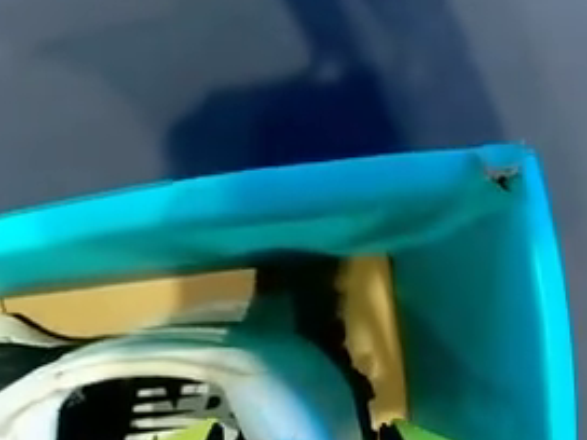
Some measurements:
Of the surface at <160, 87> and the box wall at <270, 208>, the shallower in depth is the box wall at <270, 208>.
The direct distance between the surface at <333, 50> and the box wall at <270, 208> works out to 180 mm.
The distance separating the surface at <501, 372> and the surface at <275, 102> is roughly 179 mm.
The distance of the surface at <214, 404> from the surface at <57, 307> is about 112 mm.
Between the surface at <214, 404> and the surface at <333, 50>, the one that lies farther from the camera is the surface at <333, 50>.
The distance between the lens and the surface at <501, 372> is 102 mm.
From the viewpoint of this photo, the surface at <57, 307> is 218 mm away.
The real-world distance between the surface at <160, 87> and the surface at <441, 78> is approximately 155 mm.
